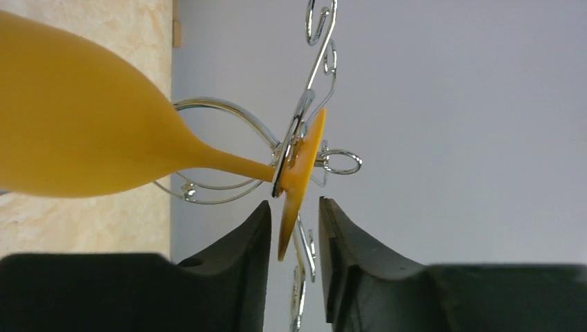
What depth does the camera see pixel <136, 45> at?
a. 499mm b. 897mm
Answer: a
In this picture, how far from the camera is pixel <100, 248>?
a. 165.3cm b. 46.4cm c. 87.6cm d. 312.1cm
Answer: b
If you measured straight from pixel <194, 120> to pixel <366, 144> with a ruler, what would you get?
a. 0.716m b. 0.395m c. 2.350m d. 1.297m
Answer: b
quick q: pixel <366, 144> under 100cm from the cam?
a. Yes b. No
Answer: a
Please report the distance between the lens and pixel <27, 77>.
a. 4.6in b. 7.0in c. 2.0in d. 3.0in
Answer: a
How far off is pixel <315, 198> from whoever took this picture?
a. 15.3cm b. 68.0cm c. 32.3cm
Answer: b
